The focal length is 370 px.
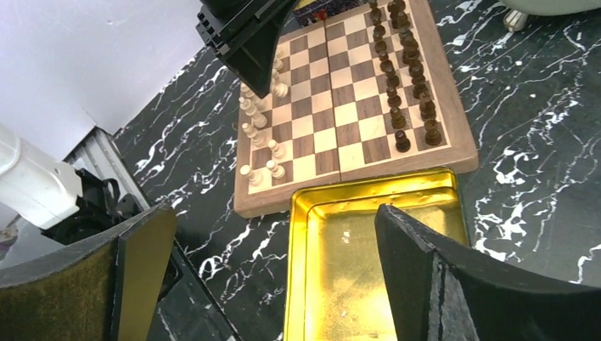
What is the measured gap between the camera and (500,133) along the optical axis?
1.302ft

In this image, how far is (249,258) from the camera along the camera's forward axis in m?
0.45

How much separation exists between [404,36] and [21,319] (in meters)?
0.43

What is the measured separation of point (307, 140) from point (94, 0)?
1.515 ft

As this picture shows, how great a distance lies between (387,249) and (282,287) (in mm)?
306

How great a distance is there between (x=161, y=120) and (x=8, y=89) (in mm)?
252

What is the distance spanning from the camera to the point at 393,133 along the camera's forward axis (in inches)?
16.54

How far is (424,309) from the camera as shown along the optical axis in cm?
9.7

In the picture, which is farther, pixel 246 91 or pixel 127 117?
pixel 127 117

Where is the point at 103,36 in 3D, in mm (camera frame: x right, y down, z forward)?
(-355, -241, 648)

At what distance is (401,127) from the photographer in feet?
1.38

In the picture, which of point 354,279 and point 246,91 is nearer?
point 354,279

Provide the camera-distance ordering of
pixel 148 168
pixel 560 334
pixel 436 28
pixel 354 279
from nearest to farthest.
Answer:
1. pixel 560 334
2. pixel 354 279
3. pixel 436 28
4. pixel 148 168

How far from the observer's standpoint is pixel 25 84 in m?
0.61

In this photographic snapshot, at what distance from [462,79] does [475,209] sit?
0.17 metres

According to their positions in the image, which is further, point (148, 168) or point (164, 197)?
point (148, 168)

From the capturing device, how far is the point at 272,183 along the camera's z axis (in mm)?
458

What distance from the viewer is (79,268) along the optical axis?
81 millimetres

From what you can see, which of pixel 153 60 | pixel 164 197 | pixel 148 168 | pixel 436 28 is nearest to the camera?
pixel 436 28

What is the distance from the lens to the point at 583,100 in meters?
0.38

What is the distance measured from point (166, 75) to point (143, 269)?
68.1 centimetres

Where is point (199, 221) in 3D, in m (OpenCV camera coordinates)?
(-0.141, 0.071, 0.512)

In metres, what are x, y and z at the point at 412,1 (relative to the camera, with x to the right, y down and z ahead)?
(0.153, -0.230, 0.501)
